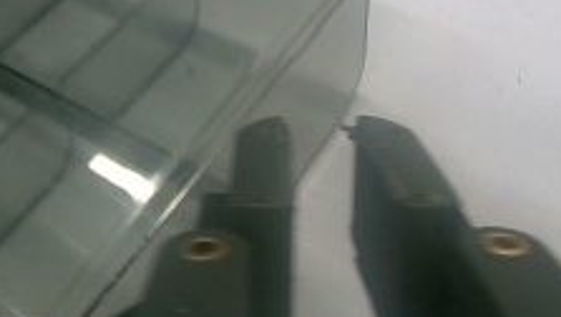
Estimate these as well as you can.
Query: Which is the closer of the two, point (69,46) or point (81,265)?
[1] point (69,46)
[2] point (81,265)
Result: 2
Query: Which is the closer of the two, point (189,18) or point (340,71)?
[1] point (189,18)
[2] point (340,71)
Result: 2
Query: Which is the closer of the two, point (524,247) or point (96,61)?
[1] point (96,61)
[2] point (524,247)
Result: 2
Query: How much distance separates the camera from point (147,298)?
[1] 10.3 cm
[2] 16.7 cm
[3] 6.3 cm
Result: 3
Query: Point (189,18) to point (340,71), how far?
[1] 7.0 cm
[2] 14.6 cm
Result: 1
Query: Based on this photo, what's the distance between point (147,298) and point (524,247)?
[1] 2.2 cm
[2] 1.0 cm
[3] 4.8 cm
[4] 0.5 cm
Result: 3
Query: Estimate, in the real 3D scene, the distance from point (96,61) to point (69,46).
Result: 1.4 cm
